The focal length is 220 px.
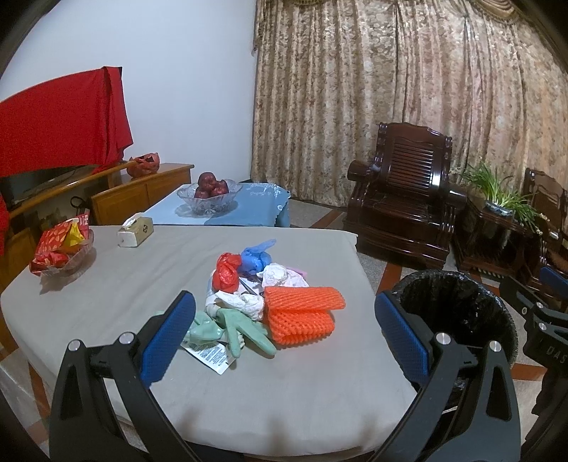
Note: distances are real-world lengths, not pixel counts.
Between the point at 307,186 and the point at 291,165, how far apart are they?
313 millimetres

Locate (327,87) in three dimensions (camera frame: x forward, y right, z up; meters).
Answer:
(1.932, 0.439, 1.557)

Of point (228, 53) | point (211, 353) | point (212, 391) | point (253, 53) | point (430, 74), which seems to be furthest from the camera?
point (253, 53)

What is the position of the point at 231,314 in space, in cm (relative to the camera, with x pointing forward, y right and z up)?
(33.9, -9.1, -13.5)

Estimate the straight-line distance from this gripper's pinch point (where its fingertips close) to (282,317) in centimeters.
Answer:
22.0

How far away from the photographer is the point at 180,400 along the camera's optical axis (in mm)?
216

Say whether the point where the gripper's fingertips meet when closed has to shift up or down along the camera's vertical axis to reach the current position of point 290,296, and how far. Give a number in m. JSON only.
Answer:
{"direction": "down", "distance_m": 0.069}

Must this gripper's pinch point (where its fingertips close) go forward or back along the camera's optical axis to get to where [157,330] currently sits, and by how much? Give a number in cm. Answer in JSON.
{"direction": "back", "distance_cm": 6.1}

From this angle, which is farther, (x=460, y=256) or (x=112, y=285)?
(x=460, y=256)

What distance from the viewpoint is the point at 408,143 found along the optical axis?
5.256ft

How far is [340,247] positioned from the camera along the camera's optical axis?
0.616 meters

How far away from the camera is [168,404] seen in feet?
0.673

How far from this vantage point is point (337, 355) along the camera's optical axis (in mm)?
306

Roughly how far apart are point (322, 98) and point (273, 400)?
248.0 cm

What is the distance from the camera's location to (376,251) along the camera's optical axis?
1546 mm

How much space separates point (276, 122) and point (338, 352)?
2.573 meters

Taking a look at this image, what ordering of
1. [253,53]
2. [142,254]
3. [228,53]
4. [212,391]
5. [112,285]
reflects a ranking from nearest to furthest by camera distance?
[212,391], [112,285], [142,254], [228,53], [253,53]

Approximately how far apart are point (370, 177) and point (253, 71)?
84.46 inches

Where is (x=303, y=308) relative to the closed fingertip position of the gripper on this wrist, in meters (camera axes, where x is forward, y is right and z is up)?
(0.206, 0.029, -0.085)

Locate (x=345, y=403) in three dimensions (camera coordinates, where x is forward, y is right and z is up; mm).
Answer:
(230, 83, -237)

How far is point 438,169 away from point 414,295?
1.610 metres

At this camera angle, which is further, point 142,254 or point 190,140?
point 190,140

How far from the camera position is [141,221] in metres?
0.615

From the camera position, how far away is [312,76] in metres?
1.941

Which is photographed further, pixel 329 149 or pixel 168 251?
pixel 329 149

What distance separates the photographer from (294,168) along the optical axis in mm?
2483

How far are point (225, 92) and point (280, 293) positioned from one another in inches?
95.41
